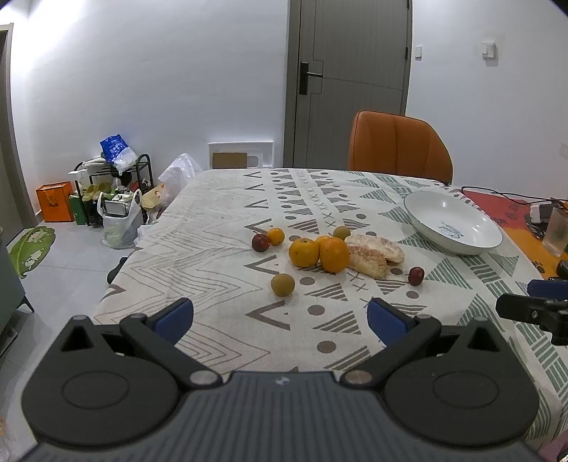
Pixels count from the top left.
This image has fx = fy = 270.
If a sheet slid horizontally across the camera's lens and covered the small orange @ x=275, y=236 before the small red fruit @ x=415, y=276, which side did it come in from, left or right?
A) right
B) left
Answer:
B
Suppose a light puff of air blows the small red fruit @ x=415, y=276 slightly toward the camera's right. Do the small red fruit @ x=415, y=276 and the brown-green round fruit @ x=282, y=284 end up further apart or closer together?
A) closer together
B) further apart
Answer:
B
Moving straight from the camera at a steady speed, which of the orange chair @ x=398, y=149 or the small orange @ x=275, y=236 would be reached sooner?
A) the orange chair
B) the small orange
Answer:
B
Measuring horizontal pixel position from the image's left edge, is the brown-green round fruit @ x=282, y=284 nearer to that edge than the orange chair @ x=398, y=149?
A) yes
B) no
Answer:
A
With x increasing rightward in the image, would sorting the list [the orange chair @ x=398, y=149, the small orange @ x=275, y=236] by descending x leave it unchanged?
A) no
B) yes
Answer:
B
